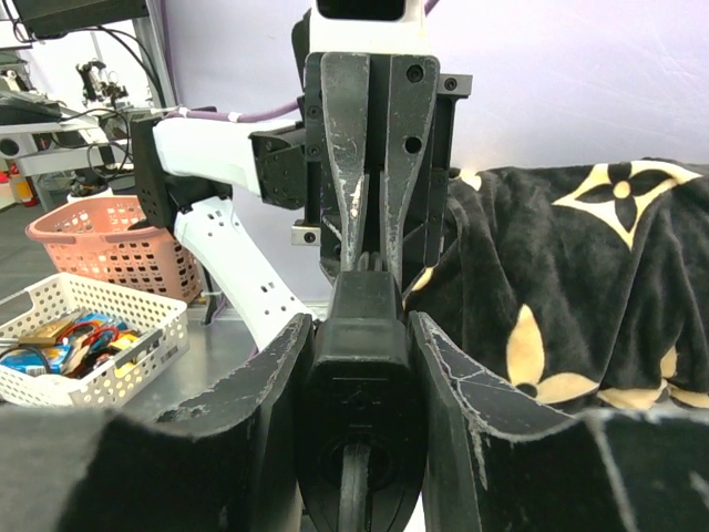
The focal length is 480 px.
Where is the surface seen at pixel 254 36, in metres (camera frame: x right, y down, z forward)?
(-0.141, -0.324, 0.677)

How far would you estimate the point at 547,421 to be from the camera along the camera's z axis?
2.67 inches

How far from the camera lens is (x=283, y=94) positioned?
0.71m

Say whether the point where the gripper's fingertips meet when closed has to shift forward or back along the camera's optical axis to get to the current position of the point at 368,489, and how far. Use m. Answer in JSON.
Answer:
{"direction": "back", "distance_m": 0.047}

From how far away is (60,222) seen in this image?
0.90m

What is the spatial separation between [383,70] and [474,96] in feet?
1.69

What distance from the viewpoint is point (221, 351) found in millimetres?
755

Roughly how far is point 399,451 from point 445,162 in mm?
166

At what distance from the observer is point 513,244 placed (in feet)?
1.76

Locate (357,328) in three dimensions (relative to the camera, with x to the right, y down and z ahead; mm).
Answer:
(1, 15, 113)

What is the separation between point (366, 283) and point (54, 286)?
0.86m

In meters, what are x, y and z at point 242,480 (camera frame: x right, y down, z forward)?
(-0.015, 0.029, 0.066)

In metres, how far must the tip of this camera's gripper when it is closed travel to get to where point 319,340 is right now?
0.04

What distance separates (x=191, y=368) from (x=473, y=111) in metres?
0.56

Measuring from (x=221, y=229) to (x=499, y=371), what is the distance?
0.34 meters

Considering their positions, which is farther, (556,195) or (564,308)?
(556,195)

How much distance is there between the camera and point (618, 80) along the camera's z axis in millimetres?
634

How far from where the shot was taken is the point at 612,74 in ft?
2.07

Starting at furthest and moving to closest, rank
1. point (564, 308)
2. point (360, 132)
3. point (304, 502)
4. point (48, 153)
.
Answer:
point (48, 153) > point (564, 308) > point (360, 132) > point (304, 502)

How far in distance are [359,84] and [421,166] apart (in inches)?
1.77

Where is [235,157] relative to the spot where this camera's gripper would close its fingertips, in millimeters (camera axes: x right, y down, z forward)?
(-103, -109, 258)

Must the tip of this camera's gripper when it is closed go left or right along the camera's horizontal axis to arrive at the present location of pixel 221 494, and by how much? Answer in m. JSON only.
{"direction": "left", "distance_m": 0.019}

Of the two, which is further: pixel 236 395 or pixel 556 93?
pixel 556 93

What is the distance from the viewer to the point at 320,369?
0.331 feet

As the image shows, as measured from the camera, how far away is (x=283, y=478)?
95 millimetres

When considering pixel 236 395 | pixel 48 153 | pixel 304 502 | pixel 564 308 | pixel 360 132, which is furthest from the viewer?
pixel 48 153

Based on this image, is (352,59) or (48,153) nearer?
(352,59)
